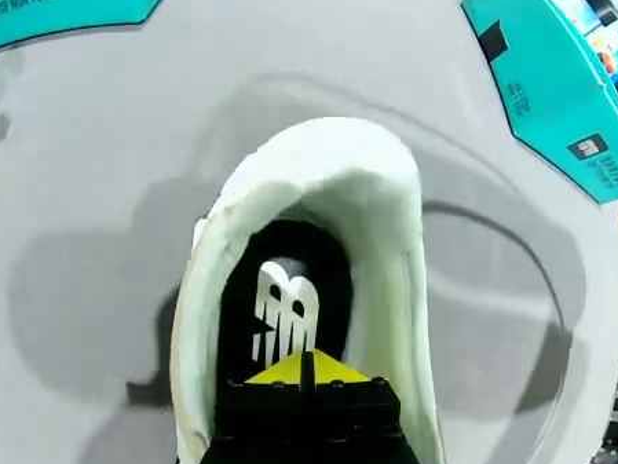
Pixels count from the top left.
In this image, the depth of the point at [439, 273] is roughly 20.0 centimeters.
The point at [483, 383] has a depth from the camera of 19.5 centimeters.
Relative to the camera, the point at [468, 22] sits at a depth of 32.6 centimeters.
Of the pair the point at [139, 113] and the point at [503, 320], the one farther out is the point at [503, 320].
The depth of the point at [511, 417] is 19.9 centimeters.
The depth of the point at [80, 112] is 14.7 centimeters.
